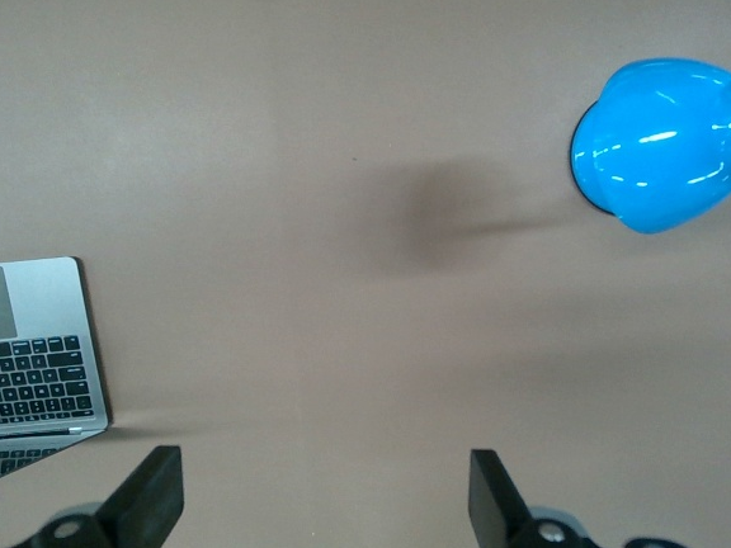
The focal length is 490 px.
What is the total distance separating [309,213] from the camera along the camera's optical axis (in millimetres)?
554

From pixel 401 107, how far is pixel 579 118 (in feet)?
0.644

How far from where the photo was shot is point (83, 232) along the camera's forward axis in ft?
1.821

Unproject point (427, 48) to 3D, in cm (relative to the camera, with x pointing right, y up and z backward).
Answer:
(6.6, 24.2, -52.9)

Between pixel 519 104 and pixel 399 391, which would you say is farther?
pixel 399 391

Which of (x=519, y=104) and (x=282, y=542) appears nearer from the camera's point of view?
(x=519, y=104)

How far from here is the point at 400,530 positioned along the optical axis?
24.18 inches

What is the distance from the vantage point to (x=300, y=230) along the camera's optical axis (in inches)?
21.92

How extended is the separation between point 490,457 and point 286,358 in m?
0.462

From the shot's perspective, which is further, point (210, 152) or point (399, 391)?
point (399, 391)

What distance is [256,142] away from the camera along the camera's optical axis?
54.2 centimetres

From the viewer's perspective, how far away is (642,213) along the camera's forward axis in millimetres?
333

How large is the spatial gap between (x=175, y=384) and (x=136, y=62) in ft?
1.202

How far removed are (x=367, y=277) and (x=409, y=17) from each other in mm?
284

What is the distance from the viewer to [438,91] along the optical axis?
1.758 feet

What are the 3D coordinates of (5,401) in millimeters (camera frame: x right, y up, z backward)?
(-431, -153, -577)

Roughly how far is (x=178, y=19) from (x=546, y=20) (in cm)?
39.3

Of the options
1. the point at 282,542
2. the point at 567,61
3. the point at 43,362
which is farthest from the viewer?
the point at 282,542

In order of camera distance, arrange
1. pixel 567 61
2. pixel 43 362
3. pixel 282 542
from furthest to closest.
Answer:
pixel 282 542 → pixel 43 362 → pixel 567 61

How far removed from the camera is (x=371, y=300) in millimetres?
569

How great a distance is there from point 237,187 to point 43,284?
252 millimetres

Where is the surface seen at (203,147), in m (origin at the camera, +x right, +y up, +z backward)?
(-0.179, 0.140, -0.542)

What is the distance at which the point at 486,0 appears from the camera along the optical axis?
52.2cm
